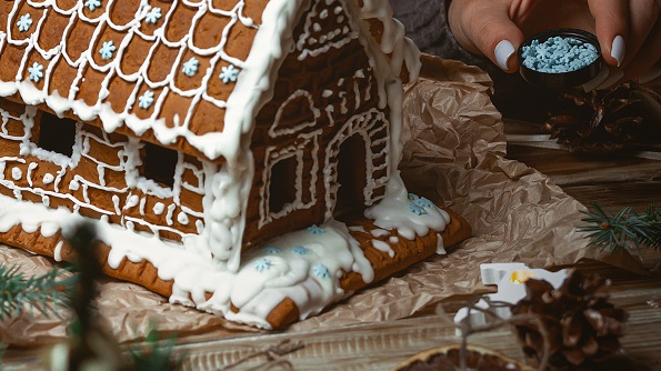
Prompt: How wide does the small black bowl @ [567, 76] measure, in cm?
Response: 4.7

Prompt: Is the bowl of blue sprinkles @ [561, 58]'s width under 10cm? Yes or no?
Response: yes

